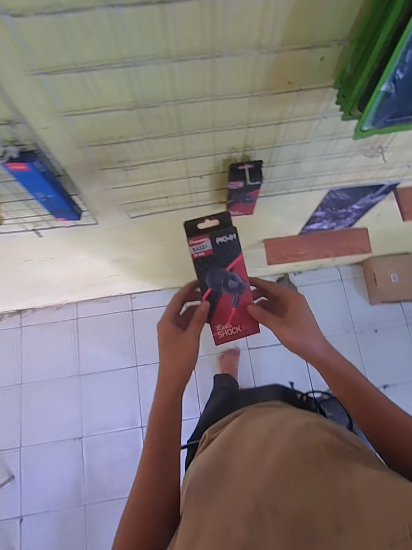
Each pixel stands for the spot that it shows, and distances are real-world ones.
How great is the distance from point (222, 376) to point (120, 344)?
603mm

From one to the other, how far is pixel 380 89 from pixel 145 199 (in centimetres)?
46.7

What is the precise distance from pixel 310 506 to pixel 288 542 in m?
0.042

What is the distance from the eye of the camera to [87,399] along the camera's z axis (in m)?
1.346

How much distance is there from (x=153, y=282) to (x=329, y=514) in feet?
3.673

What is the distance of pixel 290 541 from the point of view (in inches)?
7.96

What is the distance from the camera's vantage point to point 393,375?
52.73 inches

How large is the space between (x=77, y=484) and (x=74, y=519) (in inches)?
5.22

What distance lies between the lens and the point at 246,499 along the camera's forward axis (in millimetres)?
257

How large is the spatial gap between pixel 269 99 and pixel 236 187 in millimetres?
173

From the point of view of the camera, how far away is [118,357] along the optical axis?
1436 mm

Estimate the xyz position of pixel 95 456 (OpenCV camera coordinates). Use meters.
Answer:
(-0.534, 0.886, 1.267)

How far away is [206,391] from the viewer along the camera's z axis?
1.327 meters

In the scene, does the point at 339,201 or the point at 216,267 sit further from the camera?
the point at 339,201

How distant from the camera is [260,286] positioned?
0.389 metres

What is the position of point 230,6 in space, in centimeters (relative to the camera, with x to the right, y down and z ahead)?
(2.9, -29.5, 31.8)

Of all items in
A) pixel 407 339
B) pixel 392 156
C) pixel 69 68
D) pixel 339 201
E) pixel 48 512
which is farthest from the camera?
pixel 407 339

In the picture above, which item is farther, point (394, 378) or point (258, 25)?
point (394, 378)

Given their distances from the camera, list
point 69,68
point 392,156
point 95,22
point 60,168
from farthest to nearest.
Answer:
point 392,156 > point 60,168 > point 69,68 > point 95,22

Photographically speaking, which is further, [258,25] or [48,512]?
[48,512]

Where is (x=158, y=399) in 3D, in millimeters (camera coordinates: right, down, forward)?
(-63, 170, 352)

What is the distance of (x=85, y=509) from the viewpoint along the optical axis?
3.866 ft

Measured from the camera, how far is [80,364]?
4.576 feet
